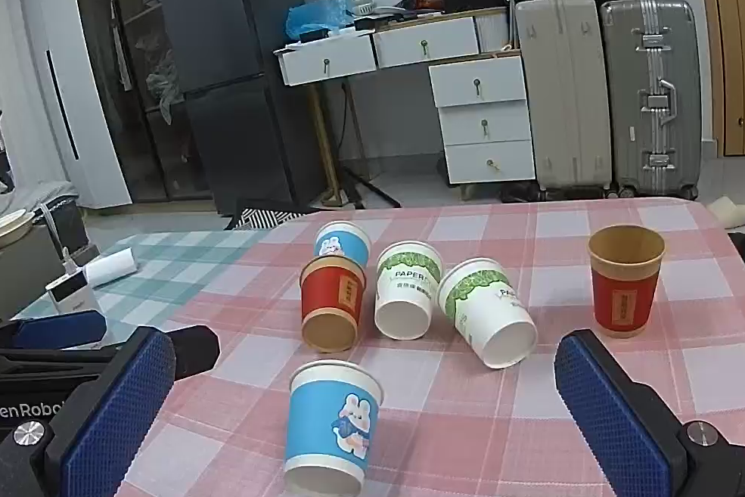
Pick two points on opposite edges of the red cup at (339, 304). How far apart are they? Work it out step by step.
Actual size ≈ 5.9 cm
Opposite edges: (301, 304), (360, 304)
Apparent size = 360 - 301 = 59 px
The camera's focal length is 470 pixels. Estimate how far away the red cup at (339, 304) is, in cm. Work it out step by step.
Distance = focal length · actual size / apparent size = 470 · 5.9 / 59 = 47.0 cm
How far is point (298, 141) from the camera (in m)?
2.158
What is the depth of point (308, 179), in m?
2.235
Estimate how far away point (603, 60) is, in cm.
142.1
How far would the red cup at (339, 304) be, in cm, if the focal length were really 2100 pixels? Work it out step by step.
Distance = focal length · actual size / apparent size = 2100 · 5.9 / 59 = 210.0 cm
